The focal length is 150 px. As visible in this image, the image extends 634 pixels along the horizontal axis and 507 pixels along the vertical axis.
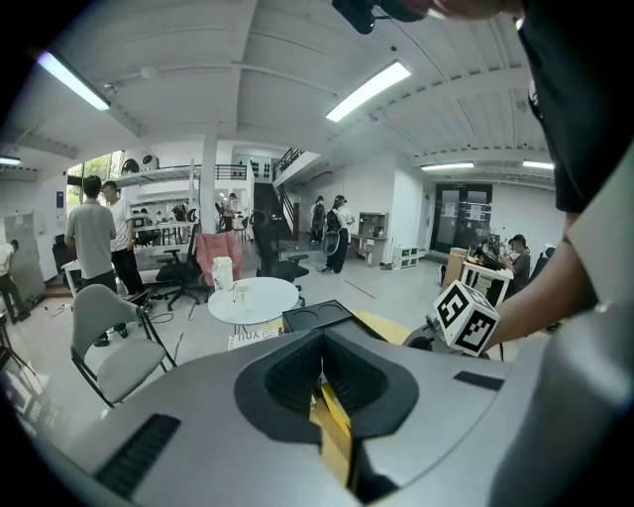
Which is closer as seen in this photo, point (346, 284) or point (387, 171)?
point (346, 284)

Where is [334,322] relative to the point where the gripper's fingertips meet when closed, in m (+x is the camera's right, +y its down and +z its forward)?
(0.037, 0.159, 0.336)

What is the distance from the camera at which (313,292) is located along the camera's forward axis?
7.600 ft

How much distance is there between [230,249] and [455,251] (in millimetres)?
3114

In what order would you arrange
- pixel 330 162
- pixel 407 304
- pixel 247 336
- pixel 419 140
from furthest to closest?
pixel 330 162
pixel 419 140
pixel 407 304
pixel 247 336

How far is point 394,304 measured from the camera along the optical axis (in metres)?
2.014

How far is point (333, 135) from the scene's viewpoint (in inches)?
104.60

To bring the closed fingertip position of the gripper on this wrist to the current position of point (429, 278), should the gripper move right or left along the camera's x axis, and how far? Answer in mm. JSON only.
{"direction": "right", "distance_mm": 2412}

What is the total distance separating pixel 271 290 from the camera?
34.34 inches

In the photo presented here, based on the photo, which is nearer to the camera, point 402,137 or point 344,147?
point 402,137

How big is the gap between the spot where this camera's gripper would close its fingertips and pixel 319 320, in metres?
0.370

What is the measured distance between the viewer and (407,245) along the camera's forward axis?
150.13 inches

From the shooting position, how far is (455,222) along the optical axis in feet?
12.643

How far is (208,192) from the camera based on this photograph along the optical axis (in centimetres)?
220.8

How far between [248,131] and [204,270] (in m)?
2.673

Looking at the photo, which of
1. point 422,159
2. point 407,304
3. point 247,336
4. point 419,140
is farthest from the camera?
point 422,159

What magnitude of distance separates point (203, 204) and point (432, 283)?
4.661 m

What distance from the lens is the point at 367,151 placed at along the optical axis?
322.9 centimetres

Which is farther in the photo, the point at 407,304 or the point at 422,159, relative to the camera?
the point at 422,159

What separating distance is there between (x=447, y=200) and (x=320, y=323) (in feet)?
19.206

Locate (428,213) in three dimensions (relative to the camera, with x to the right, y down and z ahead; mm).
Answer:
(3564, -1371, 4222)

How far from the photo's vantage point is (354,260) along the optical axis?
4064mm

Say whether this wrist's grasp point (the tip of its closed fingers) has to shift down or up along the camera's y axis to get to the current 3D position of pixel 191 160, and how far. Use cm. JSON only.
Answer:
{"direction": "up", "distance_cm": 147.1}

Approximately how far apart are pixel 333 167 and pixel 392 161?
207.4cm

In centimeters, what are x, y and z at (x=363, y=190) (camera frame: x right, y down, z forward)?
(117.1, -175.9, 382.3)

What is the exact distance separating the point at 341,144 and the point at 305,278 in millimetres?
2883

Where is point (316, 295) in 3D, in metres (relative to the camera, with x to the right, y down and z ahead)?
(-0.055, 0.621, 2.233)
